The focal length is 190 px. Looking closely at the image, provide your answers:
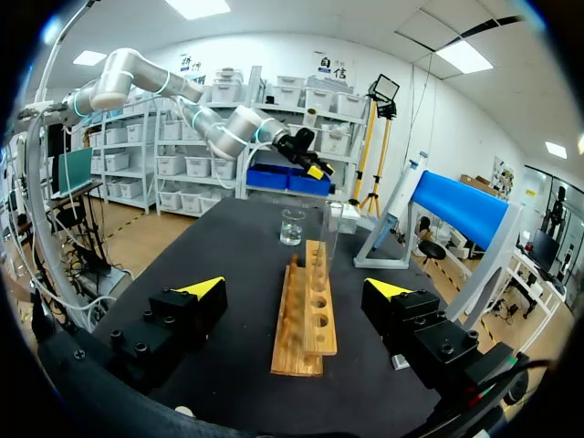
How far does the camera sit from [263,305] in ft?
1.016

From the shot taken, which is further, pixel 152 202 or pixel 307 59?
pixel 152 202

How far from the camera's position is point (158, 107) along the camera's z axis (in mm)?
1632

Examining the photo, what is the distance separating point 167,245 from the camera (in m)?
1.576

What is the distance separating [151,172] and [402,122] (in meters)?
3.516

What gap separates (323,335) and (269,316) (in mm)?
140

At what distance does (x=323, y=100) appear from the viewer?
5.458ft

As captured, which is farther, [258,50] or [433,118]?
[433,118]

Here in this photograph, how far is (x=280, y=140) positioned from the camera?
1.923ft

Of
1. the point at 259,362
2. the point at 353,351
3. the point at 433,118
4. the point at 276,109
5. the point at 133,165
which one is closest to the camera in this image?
the point at 259,362

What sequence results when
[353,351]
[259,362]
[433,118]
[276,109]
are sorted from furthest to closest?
[433,118]
[276,109]
[353,351]
[259,362]

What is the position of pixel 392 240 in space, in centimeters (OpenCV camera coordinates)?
(34.6, 9.5, 62.4)

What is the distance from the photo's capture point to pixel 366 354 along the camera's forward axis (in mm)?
224

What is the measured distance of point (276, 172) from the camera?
219.3 cm

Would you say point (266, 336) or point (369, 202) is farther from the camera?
point (369, 202)

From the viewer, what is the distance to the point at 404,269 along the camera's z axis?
0.454 m

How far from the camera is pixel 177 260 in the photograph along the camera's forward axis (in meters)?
0.370

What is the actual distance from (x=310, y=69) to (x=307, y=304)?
8.459 ft

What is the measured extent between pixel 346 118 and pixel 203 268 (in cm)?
180.9

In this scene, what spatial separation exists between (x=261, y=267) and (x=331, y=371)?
0.267 meters

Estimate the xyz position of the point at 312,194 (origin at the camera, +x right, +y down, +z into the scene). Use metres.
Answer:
(0.165, -0.191, 1.919)

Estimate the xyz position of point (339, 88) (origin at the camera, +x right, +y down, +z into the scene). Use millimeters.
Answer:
(550, -1577, 2001)

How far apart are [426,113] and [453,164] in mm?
946
